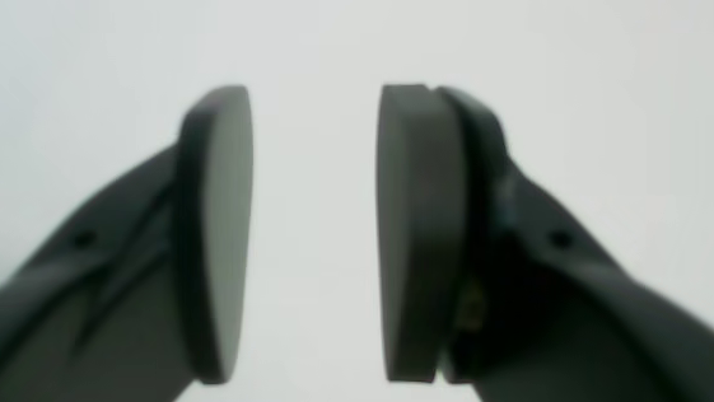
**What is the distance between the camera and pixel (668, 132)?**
25.3 cm or so.

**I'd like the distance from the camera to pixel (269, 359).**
It's about 28.7 cm away.

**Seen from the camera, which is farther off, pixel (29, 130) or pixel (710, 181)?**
That's pixel (29, 130).

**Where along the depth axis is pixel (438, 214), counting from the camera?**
9.0 cm, roughly.

